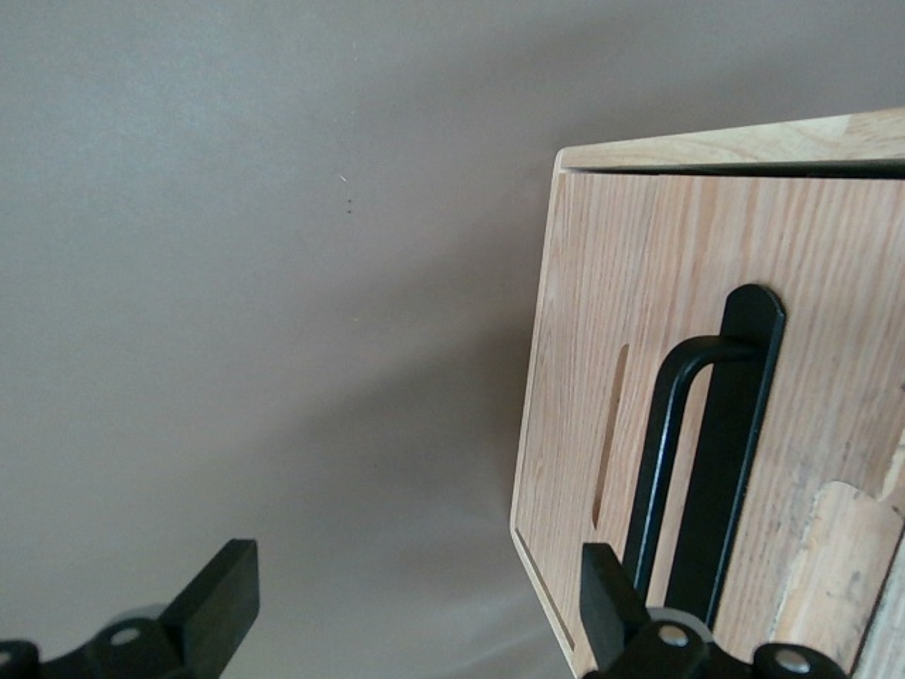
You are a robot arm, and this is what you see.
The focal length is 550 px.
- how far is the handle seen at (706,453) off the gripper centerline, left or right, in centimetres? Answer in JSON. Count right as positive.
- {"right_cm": 11.3}
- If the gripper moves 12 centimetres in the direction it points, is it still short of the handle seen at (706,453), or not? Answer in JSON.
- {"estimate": false}
